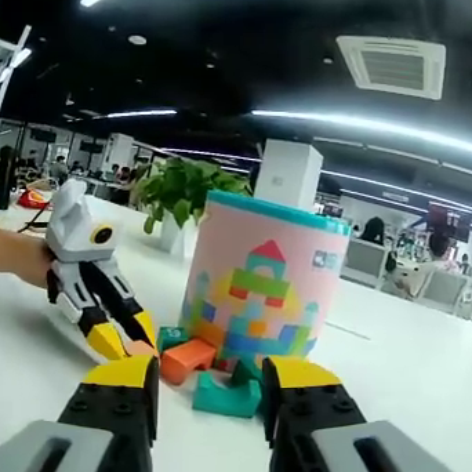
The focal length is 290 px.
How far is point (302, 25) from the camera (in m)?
2.080
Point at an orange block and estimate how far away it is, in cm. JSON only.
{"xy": [193, 354], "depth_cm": 29.0}
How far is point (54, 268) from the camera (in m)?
0.280
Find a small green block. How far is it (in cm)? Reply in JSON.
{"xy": [211, 398], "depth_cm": 23.5}
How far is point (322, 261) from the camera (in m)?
0.296
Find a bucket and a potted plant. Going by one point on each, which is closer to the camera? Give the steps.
Bucket: at (267, 262), depth ≈ 29.5 cm
Potted plant: at (174, 191), depth ≈ 78.0 cm
Comparison: 29.5 < 78.0
Closer to the camera: bucket
